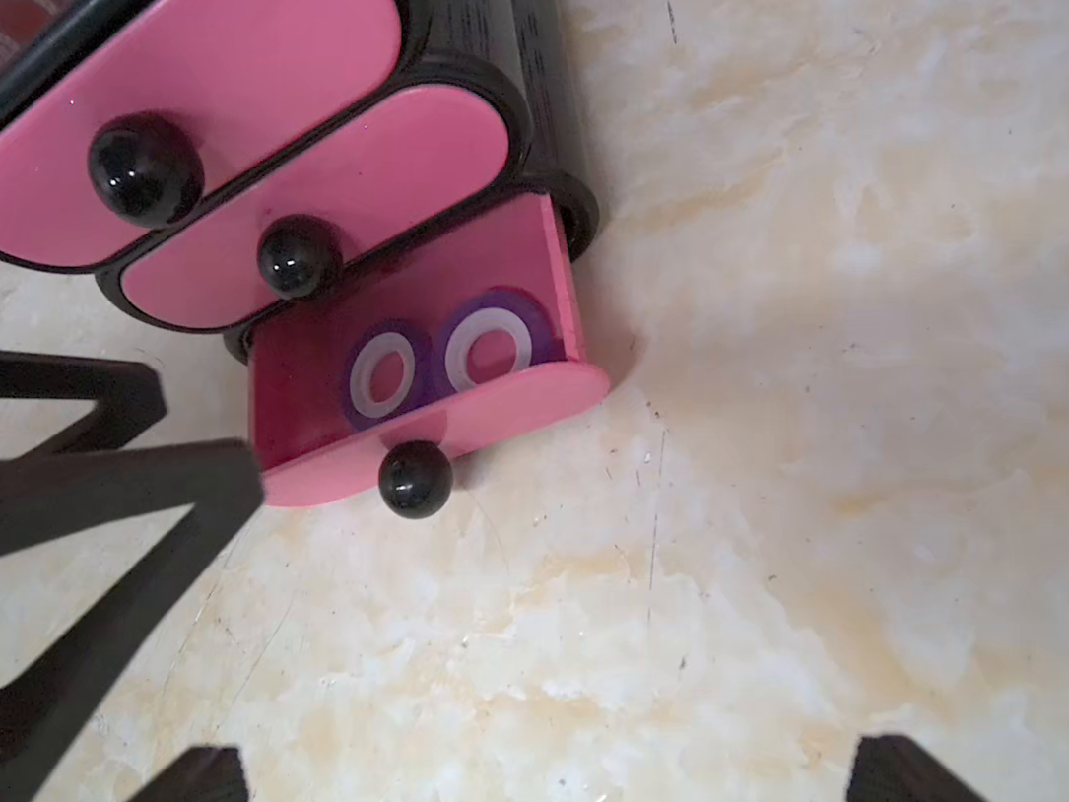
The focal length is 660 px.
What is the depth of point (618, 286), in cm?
29.8
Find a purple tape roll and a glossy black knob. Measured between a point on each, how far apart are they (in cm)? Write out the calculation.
Purple tape roll: pixel (391, 338), depth ≈ 31.9 cm
Glossy black knob: pixel (142, 158), depth ≈ 19.6 cm
Offset across the image ≈ 5.9 cm
Depth offset = 31.9 − 19.6 = 12.3 cm
Distance = √(offset across the image² + depth offset²) = √(5.9² + 12.3²) = 13.6 cm
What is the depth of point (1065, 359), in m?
0.210
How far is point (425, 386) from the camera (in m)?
0.307
